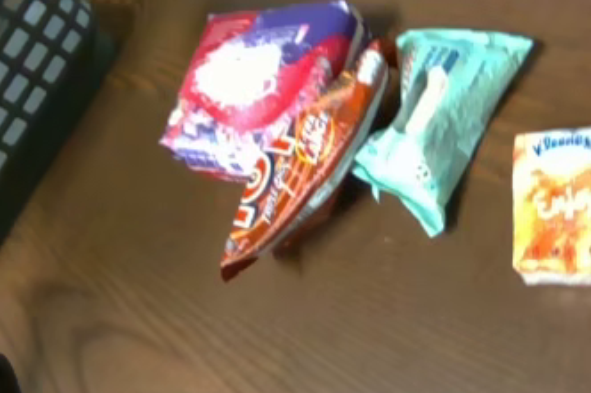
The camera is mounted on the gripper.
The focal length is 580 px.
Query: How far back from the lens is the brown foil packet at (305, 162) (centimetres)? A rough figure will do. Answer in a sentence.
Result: From where the picture was taken, the brown foil packet at (305, 162) is about 33 centimetres away.
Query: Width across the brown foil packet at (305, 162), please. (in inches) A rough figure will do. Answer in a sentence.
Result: Measured across, the brown foil packet at (305, 162) comes to 2 inches.
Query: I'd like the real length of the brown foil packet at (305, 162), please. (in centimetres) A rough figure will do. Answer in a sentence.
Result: The physical length of the brown foil packet at (305, 162) comes to roughly 14 centimetres.
